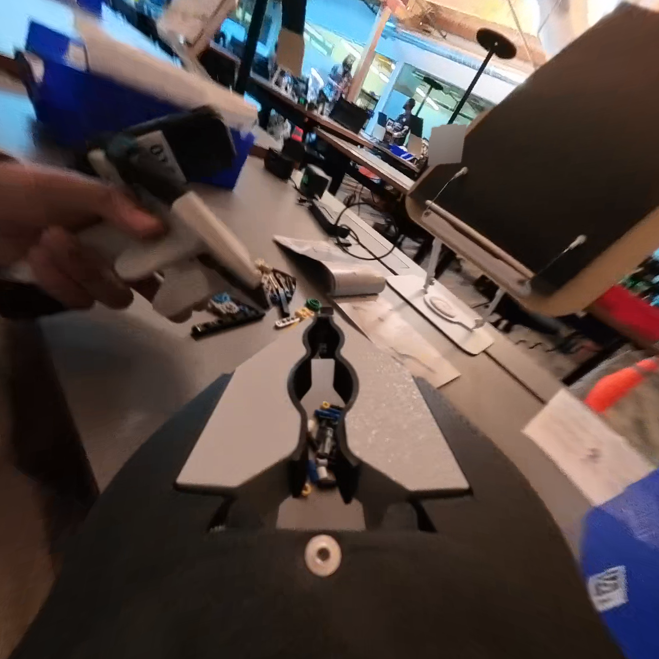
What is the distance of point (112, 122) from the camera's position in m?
0.44

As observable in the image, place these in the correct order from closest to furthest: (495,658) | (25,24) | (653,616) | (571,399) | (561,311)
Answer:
1. (495,658)
2. (653,616)
3. (561,311)
4. (571,399)
5. (25,24)

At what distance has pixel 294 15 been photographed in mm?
2336

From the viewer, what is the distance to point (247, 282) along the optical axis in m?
0.17

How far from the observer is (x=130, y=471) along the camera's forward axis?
65 mm

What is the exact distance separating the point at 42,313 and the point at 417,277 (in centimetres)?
65.9

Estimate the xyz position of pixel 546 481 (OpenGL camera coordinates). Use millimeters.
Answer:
(255, -180, -357)

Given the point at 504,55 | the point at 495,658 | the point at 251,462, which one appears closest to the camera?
the point at 495,658

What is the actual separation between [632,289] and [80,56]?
7.546 ft

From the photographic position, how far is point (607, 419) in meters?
2.70

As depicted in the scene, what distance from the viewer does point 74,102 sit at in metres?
0.40

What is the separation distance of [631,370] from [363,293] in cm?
296.3

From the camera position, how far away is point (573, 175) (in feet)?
1.51

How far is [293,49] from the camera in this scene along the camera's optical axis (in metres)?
2.45

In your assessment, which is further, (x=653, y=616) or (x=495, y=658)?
(x=653, y=616)

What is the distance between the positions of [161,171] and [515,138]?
1.850 ft

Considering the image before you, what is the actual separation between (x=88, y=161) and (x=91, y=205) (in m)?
0.06

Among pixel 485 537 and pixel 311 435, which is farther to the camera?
pixel 311 435

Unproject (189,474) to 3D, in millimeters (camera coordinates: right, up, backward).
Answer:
(-30, -32, -64)

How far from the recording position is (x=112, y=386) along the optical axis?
20.8 centimetres

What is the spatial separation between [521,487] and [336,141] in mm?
2498

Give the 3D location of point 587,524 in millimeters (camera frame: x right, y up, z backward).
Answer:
(276, -211, -324)

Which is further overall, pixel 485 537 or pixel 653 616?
pixel 653 616
